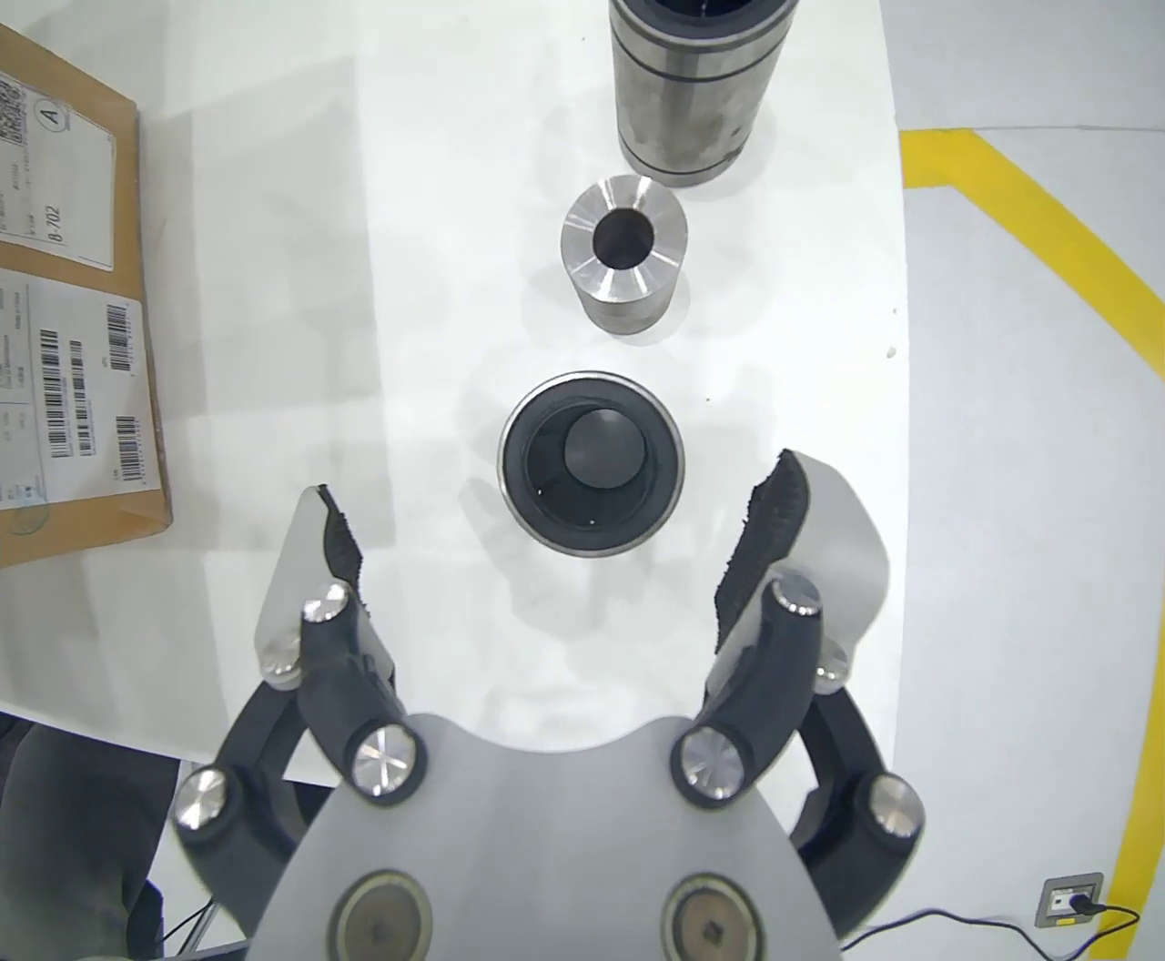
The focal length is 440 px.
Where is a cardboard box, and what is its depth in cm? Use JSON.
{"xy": [103, 425], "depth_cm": 19.5}
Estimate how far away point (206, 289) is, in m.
0.212
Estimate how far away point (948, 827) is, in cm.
69.4
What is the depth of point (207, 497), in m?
0.223
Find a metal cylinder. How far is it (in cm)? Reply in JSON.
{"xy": [624, 235], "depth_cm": 12.8}
